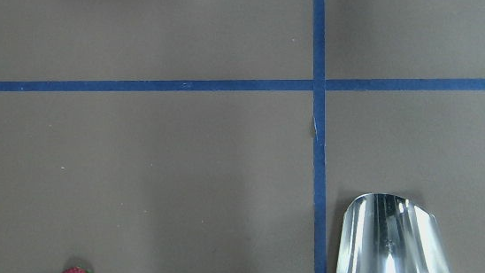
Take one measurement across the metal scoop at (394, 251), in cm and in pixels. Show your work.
Actual size ≈ 8.3 cm
Edges: (339, 251), (442, 251)
Size in pixels = 442 − 339 = 103 px
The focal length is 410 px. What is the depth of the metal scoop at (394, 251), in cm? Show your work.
Distance = focal length × actual size / size in pixels = 410 × 8.3 / 103 = 33.0 cm
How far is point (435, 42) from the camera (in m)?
0.359
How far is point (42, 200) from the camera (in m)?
0.399
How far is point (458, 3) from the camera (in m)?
0.359
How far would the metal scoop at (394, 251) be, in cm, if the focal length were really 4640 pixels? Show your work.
Distance = focal length × actual size / size in pixels = 4640 × 8.3 / 103 = 373.9 cm
